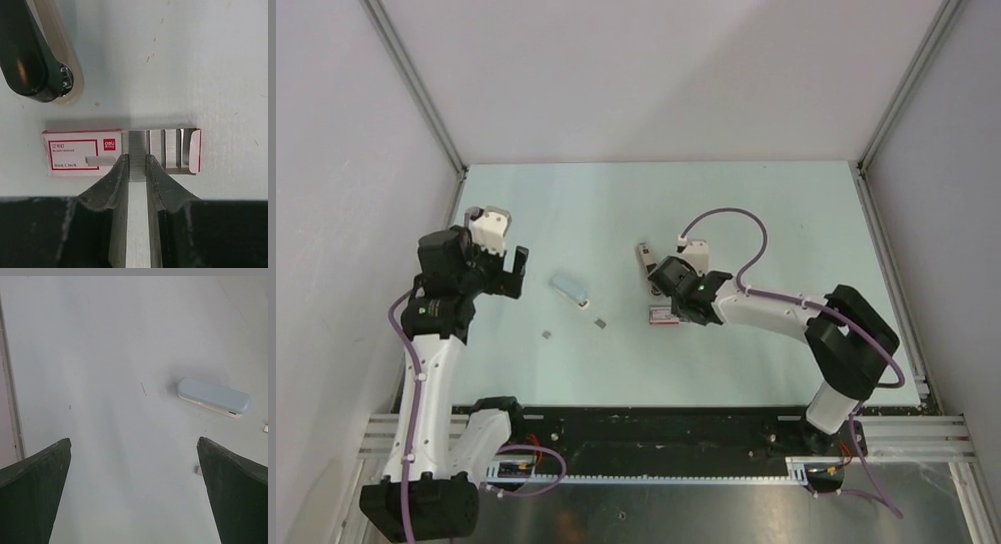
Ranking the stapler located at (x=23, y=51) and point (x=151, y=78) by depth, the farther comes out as point (x=151, y=78).
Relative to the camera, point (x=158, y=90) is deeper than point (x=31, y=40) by 5.3 centimetres.
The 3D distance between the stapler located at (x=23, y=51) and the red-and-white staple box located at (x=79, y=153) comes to 8.7 centimetres.
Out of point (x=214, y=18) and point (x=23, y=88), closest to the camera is point (x=23, y=88).
